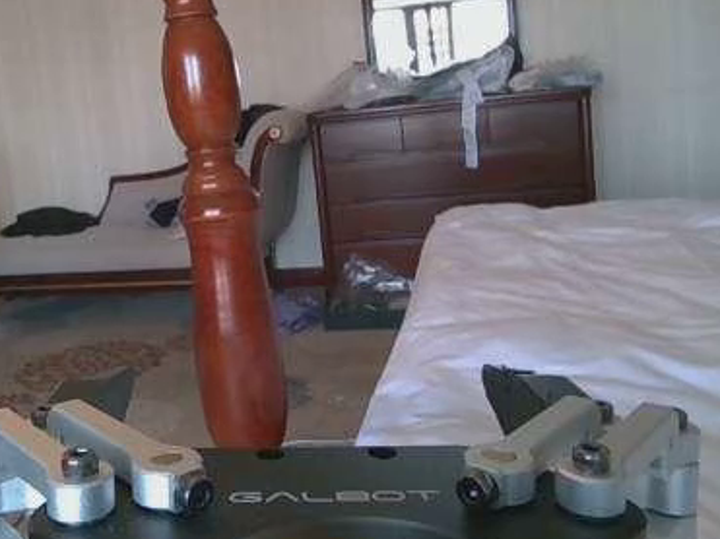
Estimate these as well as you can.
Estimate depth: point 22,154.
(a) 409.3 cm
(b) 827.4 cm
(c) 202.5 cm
a
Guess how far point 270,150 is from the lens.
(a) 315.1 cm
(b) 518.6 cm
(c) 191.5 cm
a
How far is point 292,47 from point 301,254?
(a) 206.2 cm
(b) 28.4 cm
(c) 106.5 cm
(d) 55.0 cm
c
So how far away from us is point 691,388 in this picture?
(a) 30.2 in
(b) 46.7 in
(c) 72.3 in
a
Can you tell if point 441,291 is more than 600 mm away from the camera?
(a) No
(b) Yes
b
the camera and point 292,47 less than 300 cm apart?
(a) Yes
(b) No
b
